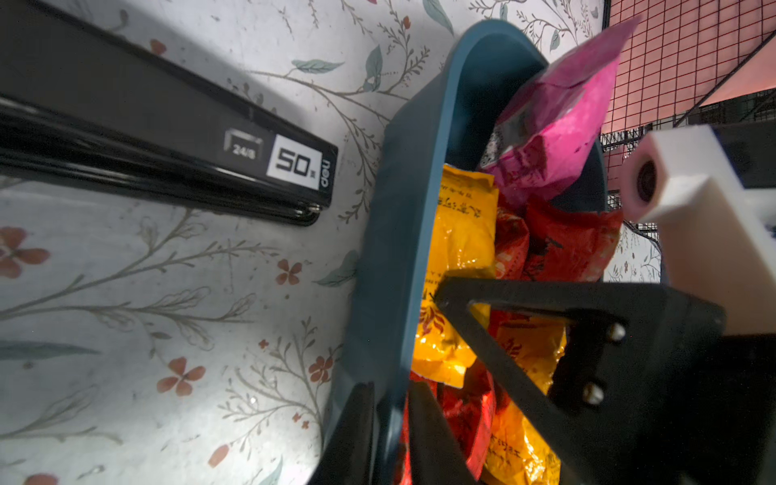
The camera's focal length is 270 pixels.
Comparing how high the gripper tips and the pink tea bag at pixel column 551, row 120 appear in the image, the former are lower.
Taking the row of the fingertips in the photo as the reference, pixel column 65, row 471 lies below it.
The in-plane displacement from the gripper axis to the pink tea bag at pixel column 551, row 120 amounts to 7 cm right and 8 cm up.
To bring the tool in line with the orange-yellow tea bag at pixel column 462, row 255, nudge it right.
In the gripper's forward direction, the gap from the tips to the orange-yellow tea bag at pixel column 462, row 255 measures 5 cm.
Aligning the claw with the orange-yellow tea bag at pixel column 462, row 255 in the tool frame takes 4 cm right and 2 cm up.
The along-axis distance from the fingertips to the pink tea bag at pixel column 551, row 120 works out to 7 cm.
